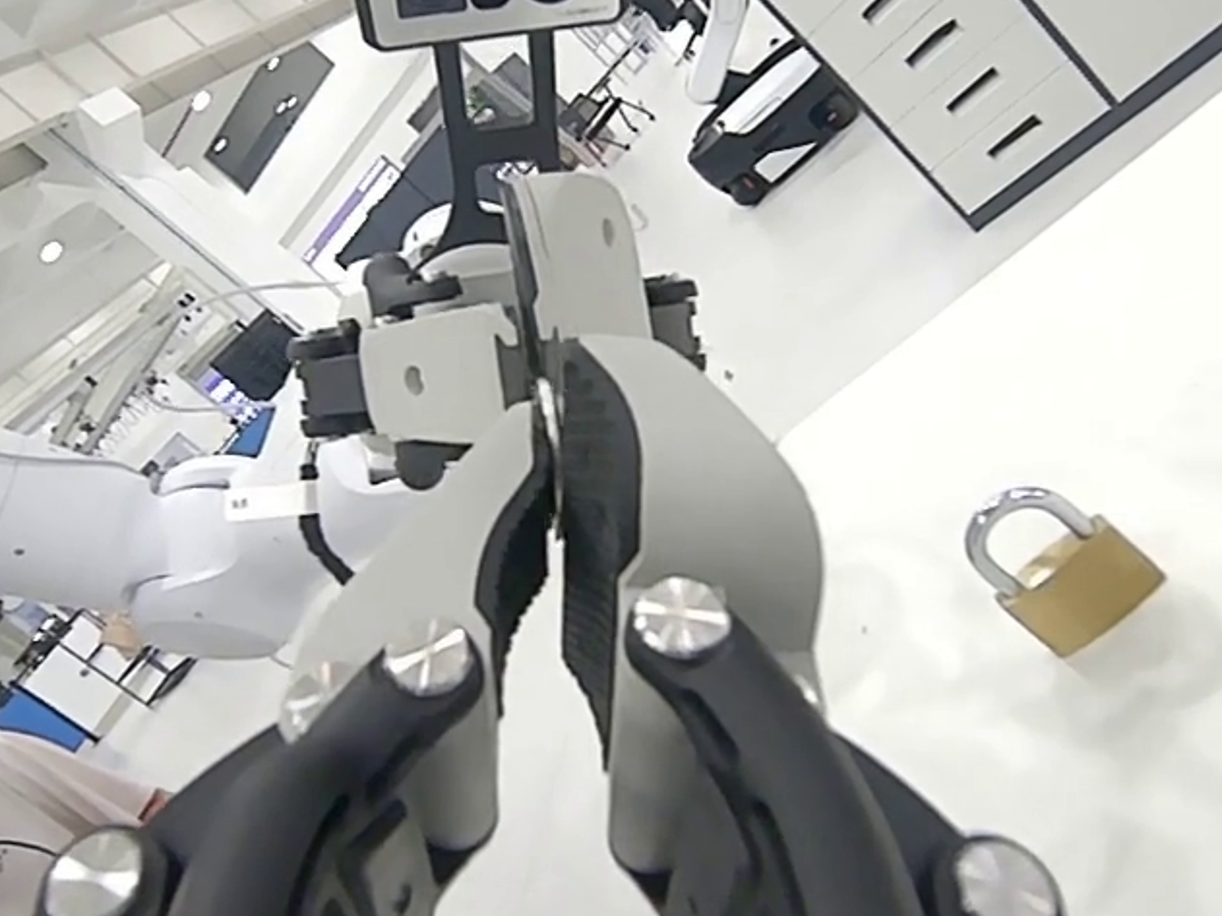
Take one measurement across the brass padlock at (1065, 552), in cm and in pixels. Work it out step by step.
True size ≈ 4.2 cm
Edges: (1011, 615), (1096, 517)
Size in pixels = sqrt((1096 - 1011)^2 + (615 - 517)^2) = 130 px
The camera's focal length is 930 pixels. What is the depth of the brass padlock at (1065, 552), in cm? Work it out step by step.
Distance from the camera = focal length * true size / size in pixels = 930 * 4.2 / 130 = 30.0 cm
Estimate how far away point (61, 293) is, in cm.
542.7
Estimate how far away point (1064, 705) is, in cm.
30.0
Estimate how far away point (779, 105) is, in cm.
317.0
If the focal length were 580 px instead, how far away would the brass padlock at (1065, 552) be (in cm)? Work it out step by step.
Distance from the camera = focal length * true size / size in pixels = 580 * 4.2 / 130 = 18.7 cm
